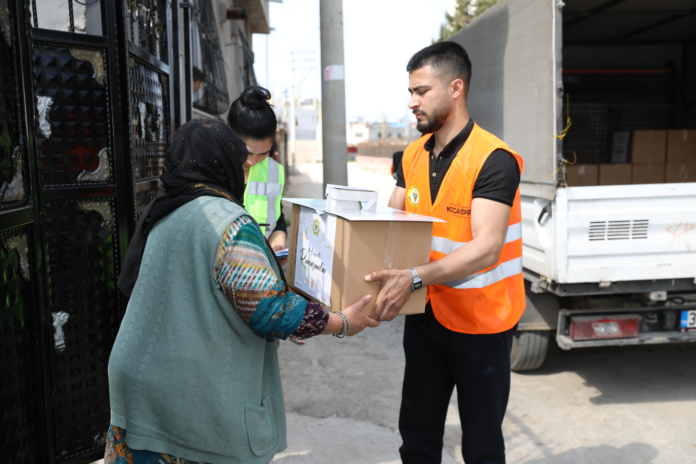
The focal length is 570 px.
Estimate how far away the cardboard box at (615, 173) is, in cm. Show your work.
Endpoints: (599, 174), (631, 173)
True size ≈ 29.3 cm
Size in pixels = √((631 − 599)² + (174 − 173)²) = 32 px
Distance = focal length × true size ÷ size in pixels = 570 × 29.3 ÷ 32 = 521.9 cm
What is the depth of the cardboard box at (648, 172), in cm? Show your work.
Endpoints: (631, 173), (664, 173)
True size ≈ 30.2 cm
Size in pixels = 664 − 631 = 33 px
Distance = focal length × true size ÷ size in pixels = 570 × 30.2 ÷ 33 = 521.6 cm
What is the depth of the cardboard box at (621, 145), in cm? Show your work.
Endpoints: (621, 131), (619, 163)
True size ≈ 33.7 cm
Size in pixels = √((621 − 619)² + (163 − 131)²) = 32 px
Distance = focal length × true size ÷ size in pixels = 570 × 33.7 ÷ 32 = 600.3 cm
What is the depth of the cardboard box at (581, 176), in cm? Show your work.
Endpoints: (565, 175), (598, 175)
True size ≈ 29.4 cm
Size in pixels = 598 − 565 = 33 px
Distance = focal length × true size ÷ size in pixels = 570 × 29.4 ÷ 33 = 507.8 cm
